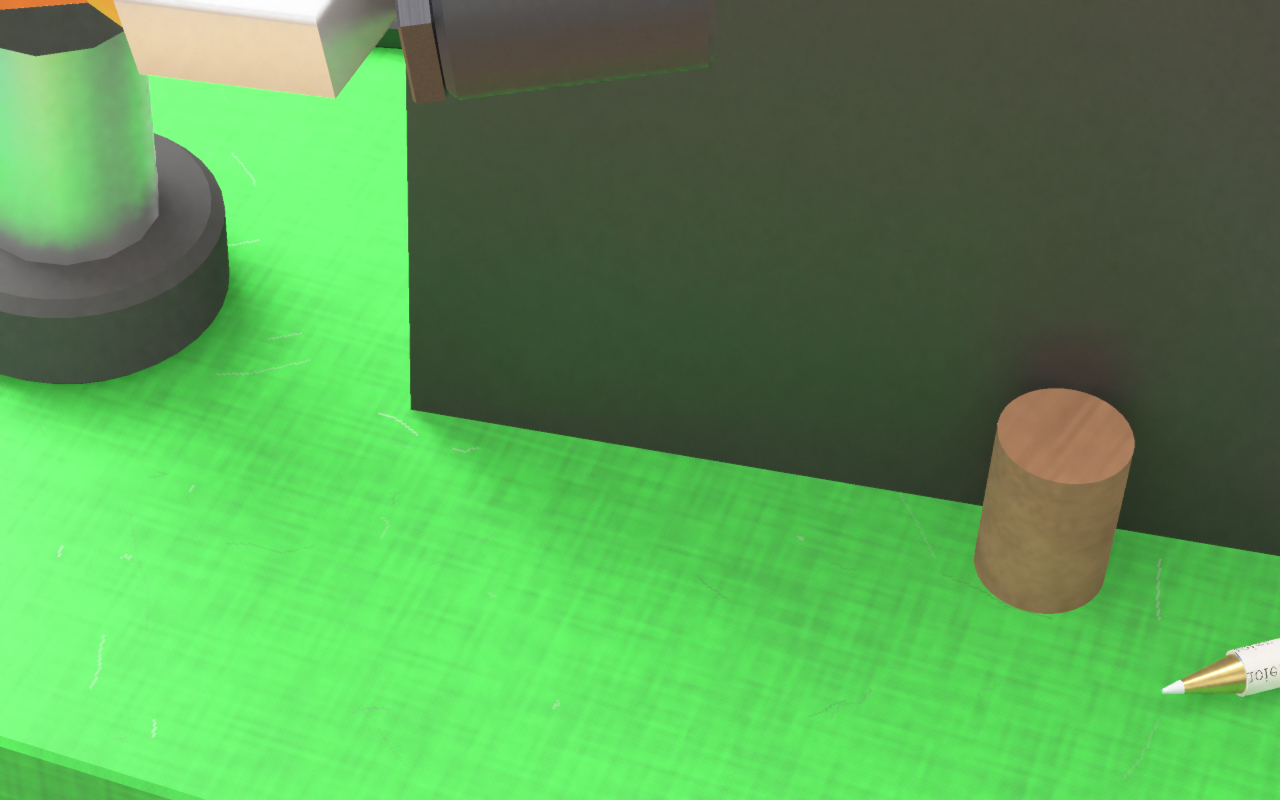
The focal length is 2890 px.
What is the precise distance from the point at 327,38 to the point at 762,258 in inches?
14.13

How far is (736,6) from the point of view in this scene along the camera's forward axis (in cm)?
76.4

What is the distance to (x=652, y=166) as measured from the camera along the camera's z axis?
806 mm

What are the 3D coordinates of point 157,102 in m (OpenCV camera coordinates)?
(-0.166, -0.102, 0.994)

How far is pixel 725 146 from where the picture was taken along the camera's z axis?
2.613ft

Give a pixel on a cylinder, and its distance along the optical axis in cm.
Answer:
(1052, 500), 80.8 cm

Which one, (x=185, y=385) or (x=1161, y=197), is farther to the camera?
(x=185, y=385)

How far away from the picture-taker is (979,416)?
0.846 metres

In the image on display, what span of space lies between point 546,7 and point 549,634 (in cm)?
38.2

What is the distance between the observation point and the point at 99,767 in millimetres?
783

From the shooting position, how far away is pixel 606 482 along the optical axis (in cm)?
87.0

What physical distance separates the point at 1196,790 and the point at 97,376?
0.351 meters

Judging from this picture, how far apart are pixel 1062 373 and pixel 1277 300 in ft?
0.218

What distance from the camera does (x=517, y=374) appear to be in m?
0.871

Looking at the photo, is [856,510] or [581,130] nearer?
[581,130]

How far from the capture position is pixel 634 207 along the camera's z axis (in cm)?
81.7

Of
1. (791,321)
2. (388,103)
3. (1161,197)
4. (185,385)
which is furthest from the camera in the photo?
(388,103)

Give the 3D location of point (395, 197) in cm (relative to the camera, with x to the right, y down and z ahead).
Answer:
(-8.1, -6.7, 96.3)
